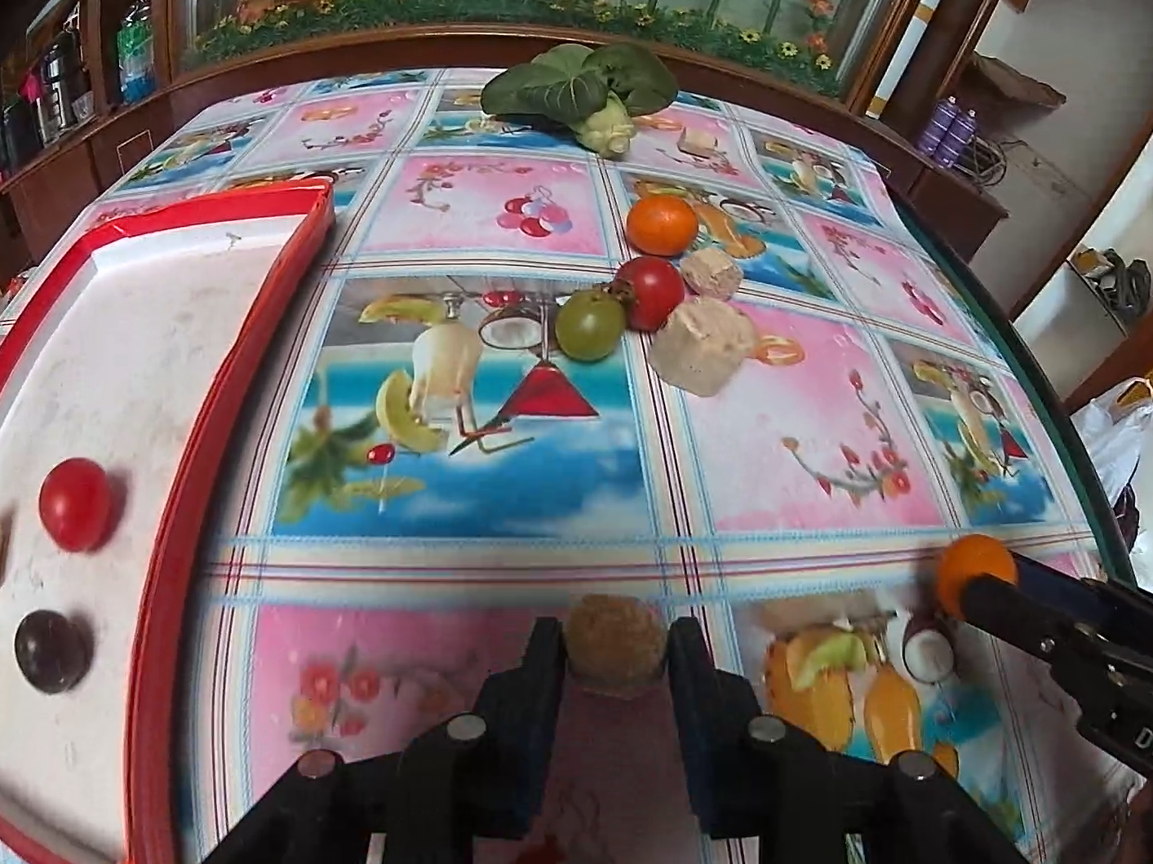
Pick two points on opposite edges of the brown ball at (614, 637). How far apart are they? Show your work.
Physical size ≈ 2.4 cm
Edge pixels: (607, 695), (619, 596)
Size in pixels = √((619 − 607)² + (695 − 596)²) = 100 px
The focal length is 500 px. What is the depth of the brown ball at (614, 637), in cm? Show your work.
Depth = focal length × physical size / size in pixels = 500 × 2.4 / 100 = 12.0 cm
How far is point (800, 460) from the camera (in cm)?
18.8
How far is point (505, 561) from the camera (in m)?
0.14
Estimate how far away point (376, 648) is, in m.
0.12
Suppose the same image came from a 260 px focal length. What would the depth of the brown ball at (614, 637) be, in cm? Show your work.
Depth = focal length × physical size / size in pixels = 260 × 2.4 / 100 = 6.2 cm
